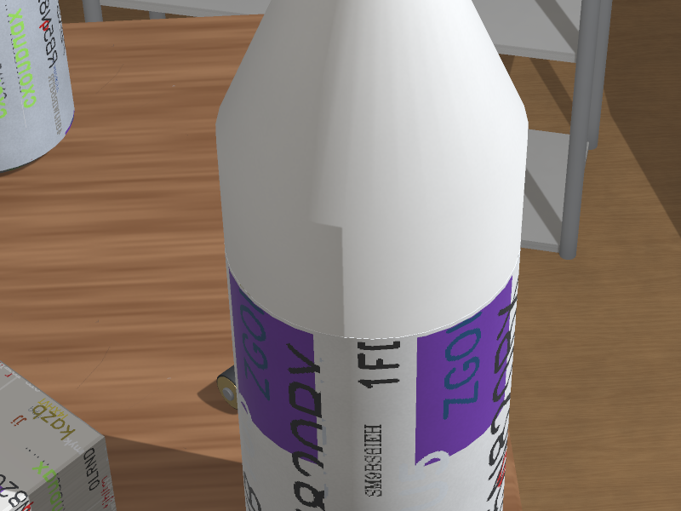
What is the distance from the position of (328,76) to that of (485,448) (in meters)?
0.13

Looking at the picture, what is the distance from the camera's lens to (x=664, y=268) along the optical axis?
6.520ft

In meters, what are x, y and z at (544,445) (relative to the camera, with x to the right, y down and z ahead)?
(0.202, 0.188, 1.805)

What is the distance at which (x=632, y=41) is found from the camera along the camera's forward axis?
2.29 meters

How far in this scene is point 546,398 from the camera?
1852mm

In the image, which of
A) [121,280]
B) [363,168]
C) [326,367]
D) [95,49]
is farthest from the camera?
[95,49]

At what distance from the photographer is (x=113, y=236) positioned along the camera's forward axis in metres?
0.69

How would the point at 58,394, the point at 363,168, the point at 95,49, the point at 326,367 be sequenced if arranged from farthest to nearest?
1. the point at 95,49
2. the point at 58,394
3. the point at 326,367
4. the point at 363,168

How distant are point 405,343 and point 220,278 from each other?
0.786ft

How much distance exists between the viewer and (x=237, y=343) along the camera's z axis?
47.6cm

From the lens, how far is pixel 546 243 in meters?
2.00

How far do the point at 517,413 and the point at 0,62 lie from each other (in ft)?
4.00

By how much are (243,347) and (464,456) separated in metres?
0.07

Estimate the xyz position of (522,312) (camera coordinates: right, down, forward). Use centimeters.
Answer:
(19.3, 6.1, 194.1)

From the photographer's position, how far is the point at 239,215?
1.433 feet

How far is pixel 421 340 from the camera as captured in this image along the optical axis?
0.44 meters

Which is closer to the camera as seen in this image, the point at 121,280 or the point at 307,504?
the point at 307,504

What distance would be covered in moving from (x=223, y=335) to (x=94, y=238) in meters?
0.07

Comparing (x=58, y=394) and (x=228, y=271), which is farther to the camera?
(x=58, y=394)

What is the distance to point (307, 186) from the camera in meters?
0.42

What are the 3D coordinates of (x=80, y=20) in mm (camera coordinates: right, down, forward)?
(-333, -301, 2341)

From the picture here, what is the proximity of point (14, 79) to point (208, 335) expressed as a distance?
12.6 cm

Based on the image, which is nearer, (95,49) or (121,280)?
(121,280)
